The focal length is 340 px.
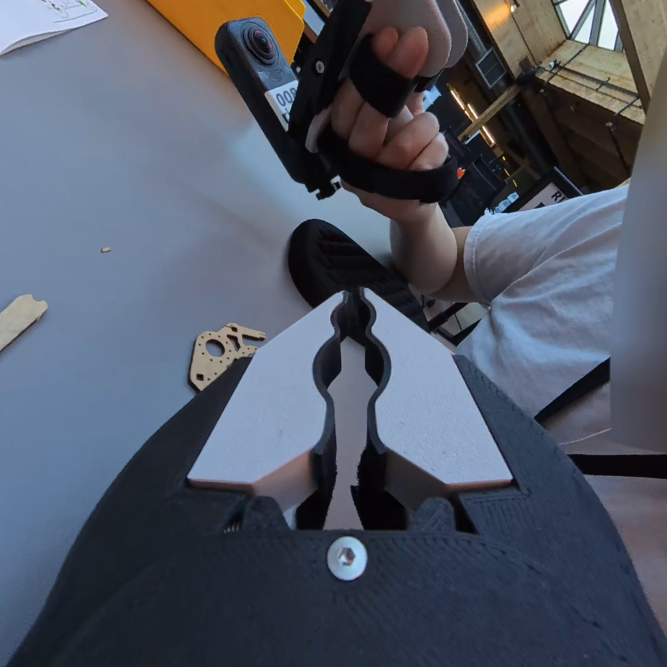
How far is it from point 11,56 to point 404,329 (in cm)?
26.0

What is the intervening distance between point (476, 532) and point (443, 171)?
0.721ft

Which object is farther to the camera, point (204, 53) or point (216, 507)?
point (204, 53)

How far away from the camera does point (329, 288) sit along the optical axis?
10.24 inches

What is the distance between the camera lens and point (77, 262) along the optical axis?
15.5cm

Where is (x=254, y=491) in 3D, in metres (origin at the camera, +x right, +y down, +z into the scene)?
(-0.014, 0.030, 0.066)

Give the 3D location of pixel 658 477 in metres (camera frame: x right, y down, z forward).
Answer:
(0.215, 0.094, 0.209)

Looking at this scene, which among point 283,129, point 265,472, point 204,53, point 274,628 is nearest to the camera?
point 274,628

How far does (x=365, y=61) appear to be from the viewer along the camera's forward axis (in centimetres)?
18.0

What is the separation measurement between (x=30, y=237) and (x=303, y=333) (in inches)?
4.98

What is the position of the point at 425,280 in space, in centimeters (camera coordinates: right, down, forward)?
(12.6, -7.2, 44.0)

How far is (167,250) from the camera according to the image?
0.636 ft

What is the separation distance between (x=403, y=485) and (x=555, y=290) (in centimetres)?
32.4

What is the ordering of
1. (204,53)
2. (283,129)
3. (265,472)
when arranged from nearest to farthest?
1. (265,472)
2. (283,129)
3. (204,53)

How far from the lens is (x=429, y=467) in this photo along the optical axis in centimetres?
6.6

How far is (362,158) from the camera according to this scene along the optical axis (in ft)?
0.733

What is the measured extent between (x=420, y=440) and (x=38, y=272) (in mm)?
158

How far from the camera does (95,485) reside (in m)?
0.118

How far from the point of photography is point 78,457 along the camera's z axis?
0.119 meters

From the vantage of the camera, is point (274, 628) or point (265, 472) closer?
point (274, 628)

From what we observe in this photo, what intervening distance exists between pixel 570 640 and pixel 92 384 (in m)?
0.151

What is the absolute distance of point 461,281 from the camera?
1.443 ft
